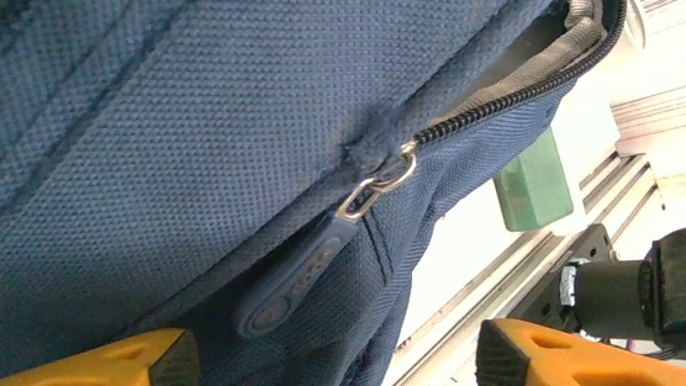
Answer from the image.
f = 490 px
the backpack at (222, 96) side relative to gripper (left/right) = left
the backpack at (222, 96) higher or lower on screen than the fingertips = higher
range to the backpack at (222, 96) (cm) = 6.7
